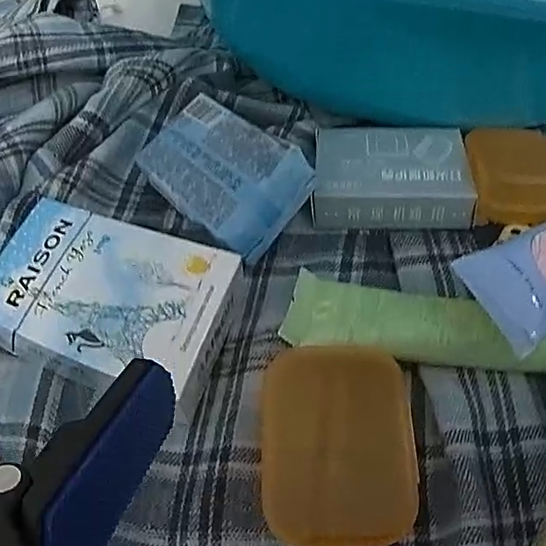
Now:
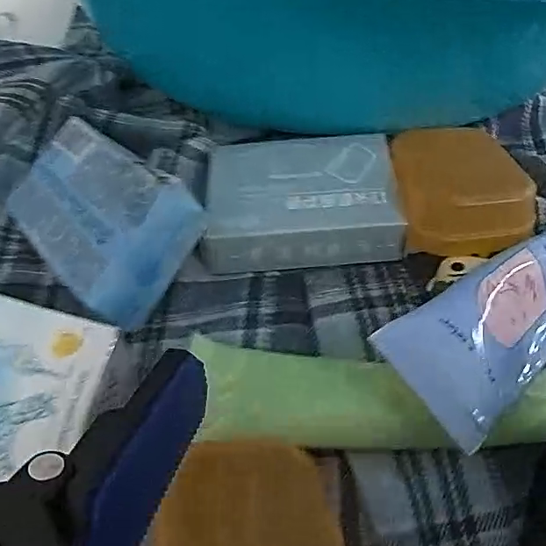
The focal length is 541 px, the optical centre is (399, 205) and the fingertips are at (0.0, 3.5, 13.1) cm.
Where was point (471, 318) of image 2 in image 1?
[526, 261]
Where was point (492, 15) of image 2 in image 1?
out of view
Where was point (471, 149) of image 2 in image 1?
[531, 145]
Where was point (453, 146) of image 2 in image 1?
[516, 142]
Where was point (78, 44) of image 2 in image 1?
[187, 38]
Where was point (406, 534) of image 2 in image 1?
[464, 434]
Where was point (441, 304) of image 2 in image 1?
[503, 250]
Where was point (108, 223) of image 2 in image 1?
[240, 174]
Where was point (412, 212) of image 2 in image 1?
[481, 188]
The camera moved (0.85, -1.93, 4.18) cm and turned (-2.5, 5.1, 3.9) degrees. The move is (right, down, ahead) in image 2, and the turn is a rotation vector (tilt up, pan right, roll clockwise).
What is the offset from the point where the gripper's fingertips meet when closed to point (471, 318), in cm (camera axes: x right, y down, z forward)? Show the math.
Match in image 1: (526, 261)
Lens distortion: small
Without the rotation = (526, 261) rotated by (2.5, -5.1, -3.9) degrees = (478, 230)
Shift in y = 230 − 318 = -88 px
Pixels from centre = 230 − 205 = 25 px
Depth = (focal length × move down − pixels from centre × move ahead) / shift = (541 × (-1.93) − 25 × 4.18) / (-88) = (-1044.13 − 104.5) / (-88) = -1148.63 / (-88) = 13.1 cm
Right of the camera = (x − centre x) × depth / focal length = (471 − 399) × 13.1 / 541 = 1.7 cm
Down from the camera = (y − centre y) × depth / focal length = (318 − 205) × 13.1 / 541 = 2.7 cm
Offset = (right, down, depth) − fingertips = (1.7, 2.7, 13.1) − (0.0, 3.5, 13.1) = (1.7, -0.8, 0.0) cm
Between the fingers? yes
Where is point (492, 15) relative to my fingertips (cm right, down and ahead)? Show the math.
Match in image 1: out of view, so can't triangulate
Estimated depth ≈ 15.0 cm
Right of the camera ≈ 2.7 cm
Down from the camera ≈ -5.6 cm
Offset = (right, down, depth) − fingertips = (2.7, -5.6, 15.0) − (0.0, 3.5, 13.1) = (2.7, -9.1, 1.9) cm
Between the fingers? no
